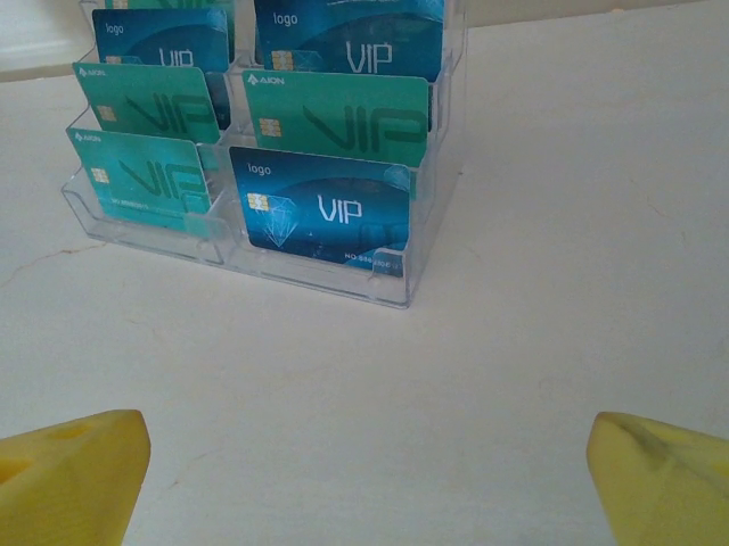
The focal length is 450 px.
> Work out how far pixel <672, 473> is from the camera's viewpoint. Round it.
7 cm
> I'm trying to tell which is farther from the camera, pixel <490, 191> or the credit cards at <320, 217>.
pixel <490, 191>
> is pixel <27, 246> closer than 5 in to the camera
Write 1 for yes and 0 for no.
0
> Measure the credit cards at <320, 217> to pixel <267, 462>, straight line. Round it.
10 cm
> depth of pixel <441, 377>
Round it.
17 cm
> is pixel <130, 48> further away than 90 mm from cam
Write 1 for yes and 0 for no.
1
